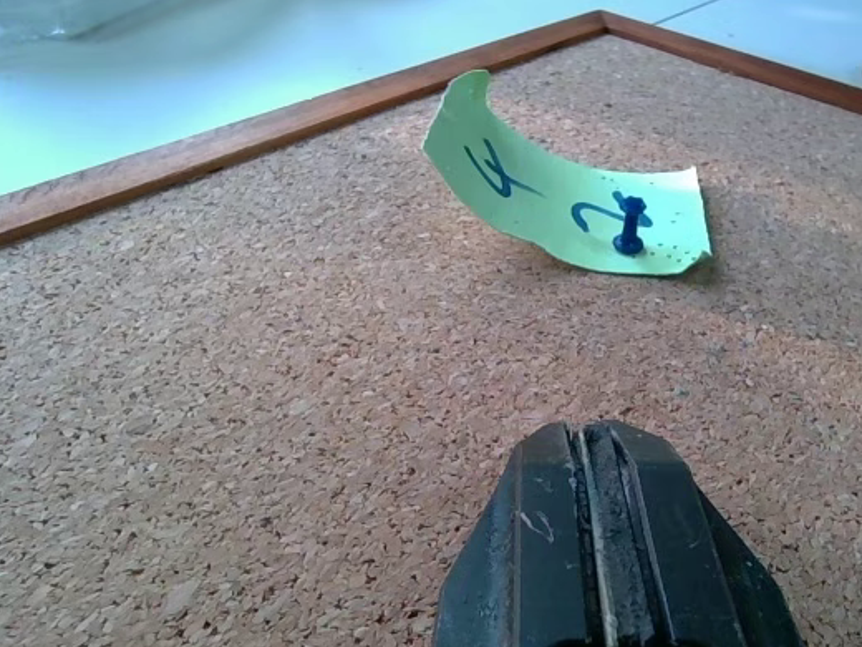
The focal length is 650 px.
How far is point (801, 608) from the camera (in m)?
0.097
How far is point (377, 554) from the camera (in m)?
0.099
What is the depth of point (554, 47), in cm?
26.2
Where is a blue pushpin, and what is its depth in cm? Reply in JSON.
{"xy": [629, 243], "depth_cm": 16.0}
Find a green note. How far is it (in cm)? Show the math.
Location: (551, 201)
Edges: (432, 123), (709, 252)
Size in the image = sqrt((709 - 432)^2 + (252 - 123)^2) = 306 px
Physical size ≈ 7.3 cm
Distance from the camera = focal length * physical size / size in the image = 650 * 7.3 / 306 = 15.5 cm
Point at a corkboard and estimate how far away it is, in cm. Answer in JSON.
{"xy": [276, 370], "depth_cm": 12.5}
